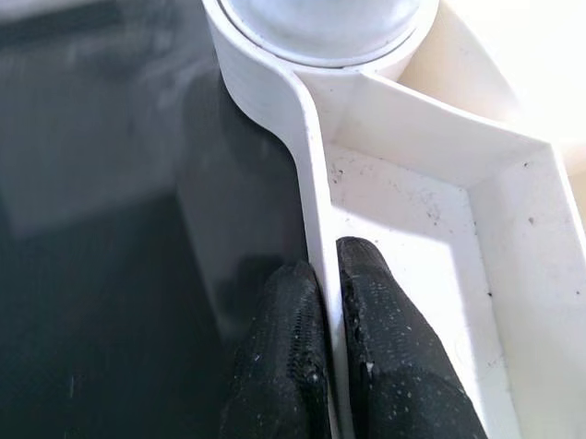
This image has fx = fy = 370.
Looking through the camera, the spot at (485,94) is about 12.2 cm away.
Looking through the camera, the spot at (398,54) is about 9.9 cm away.
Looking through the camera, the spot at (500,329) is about 12.3 cm away.
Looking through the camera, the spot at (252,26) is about 9.1 cm away.
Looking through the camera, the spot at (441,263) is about 12.6 cm away.
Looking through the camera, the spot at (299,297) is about 6.4 cm away.
